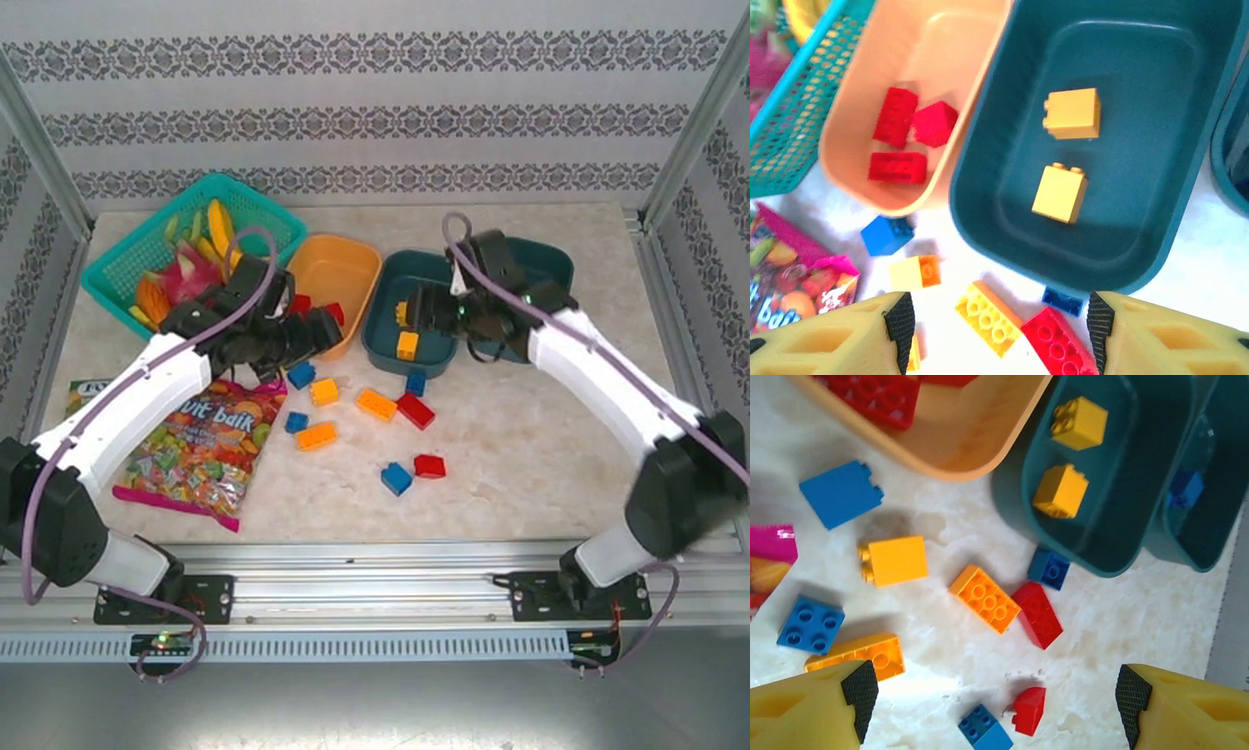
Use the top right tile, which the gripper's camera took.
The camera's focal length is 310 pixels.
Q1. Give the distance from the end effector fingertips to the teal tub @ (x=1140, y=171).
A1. about 204 millimeters

